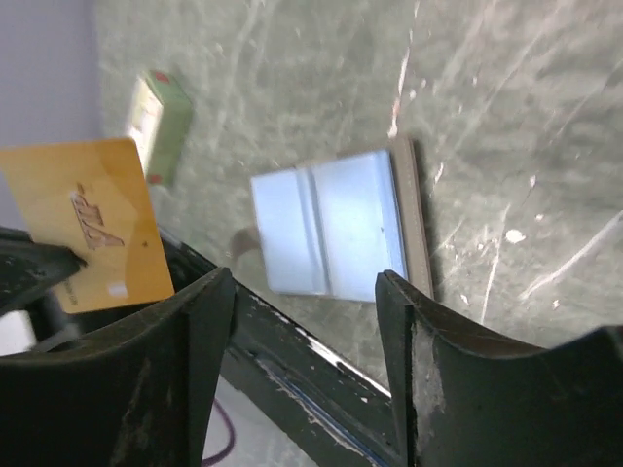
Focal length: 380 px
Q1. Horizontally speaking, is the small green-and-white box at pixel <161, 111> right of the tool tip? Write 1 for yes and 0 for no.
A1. 0

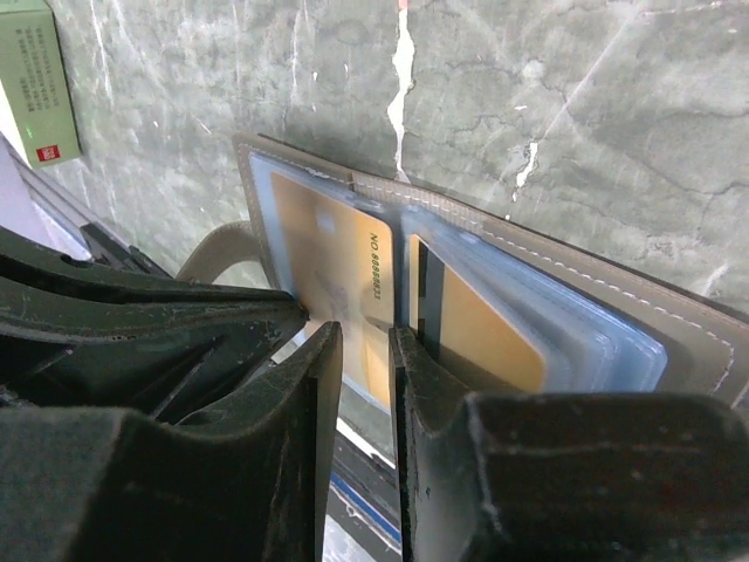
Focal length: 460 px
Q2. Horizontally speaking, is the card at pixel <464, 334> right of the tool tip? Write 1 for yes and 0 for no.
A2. 1

